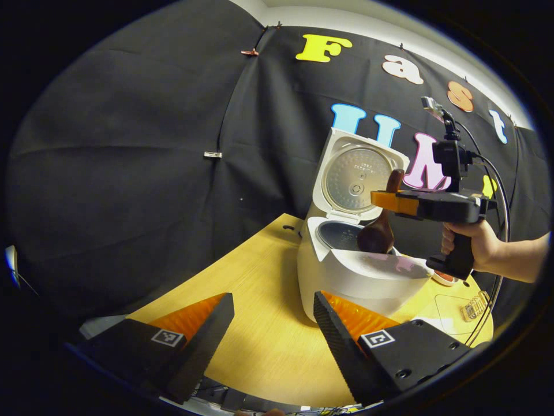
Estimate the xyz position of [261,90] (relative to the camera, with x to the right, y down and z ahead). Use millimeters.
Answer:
(-70, -674, 753)

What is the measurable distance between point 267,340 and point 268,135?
0.869m

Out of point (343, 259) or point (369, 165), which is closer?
point (343, 259)

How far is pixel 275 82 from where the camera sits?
716 millimetres

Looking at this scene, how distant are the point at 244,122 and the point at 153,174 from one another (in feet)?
1.689

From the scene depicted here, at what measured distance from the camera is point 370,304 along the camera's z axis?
242 mm

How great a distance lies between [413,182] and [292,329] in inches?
32.42

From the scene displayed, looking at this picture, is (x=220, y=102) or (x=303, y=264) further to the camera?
(x=220, y=102)

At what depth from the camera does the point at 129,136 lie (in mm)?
411

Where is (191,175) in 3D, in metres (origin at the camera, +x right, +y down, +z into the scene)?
(-0.375, -0.164, 0.745)

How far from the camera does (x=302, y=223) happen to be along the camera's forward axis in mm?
830

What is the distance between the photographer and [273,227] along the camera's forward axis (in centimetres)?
71.7

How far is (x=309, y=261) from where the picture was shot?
0.340 metres

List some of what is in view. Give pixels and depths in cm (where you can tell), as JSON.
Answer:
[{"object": "white rice cooker", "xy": [362, 277], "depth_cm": 22.4}, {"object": "wooden table", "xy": [259, 323], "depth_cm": 27.2}, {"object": "small wire rack", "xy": [473, 306]}, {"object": "wooden spoon", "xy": [375, 234]}]

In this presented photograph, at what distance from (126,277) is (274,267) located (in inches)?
24.86

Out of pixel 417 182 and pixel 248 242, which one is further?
pixel 417 182

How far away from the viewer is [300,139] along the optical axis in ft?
2.591

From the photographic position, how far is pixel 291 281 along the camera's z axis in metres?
0.417
